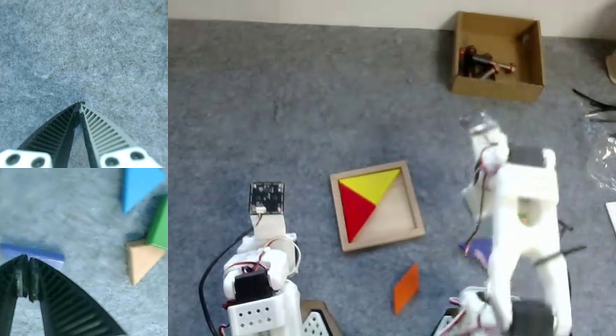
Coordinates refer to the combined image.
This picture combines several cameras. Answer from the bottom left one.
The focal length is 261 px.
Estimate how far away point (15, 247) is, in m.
0.189
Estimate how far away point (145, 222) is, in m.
0.182
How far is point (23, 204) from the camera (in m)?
0.178
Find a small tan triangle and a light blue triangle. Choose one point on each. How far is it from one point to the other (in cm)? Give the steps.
Small tan triangle: at (141, 258), depth ≈ 18.3 cm
Light blue triangle: at (137, 174), depth ≈ 16.0 cm
Offset in the image plane ≈ 5.6 cm
Depth offset = 18.3 − 16.0 = 2.3 cm
Distance = √(offset in the image plane² + depth offset²) = √(5.6² + 2.3²) = 6.1 cm
